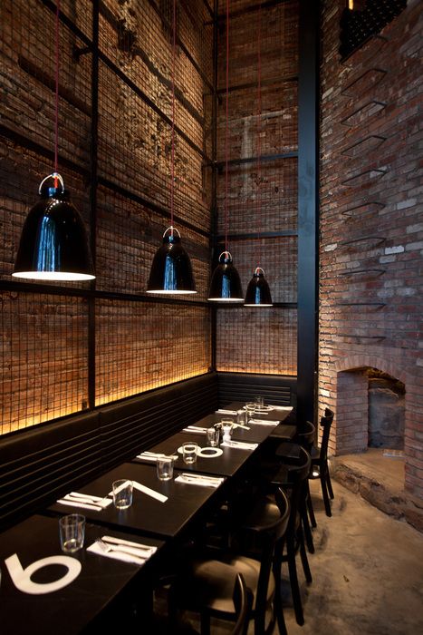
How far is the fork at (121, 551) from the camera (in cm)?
158.3
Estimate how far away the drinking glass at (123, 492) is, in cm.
192.3
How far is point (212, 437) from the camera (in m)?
2.912
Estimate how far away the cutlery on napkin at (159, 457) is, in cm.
265.6
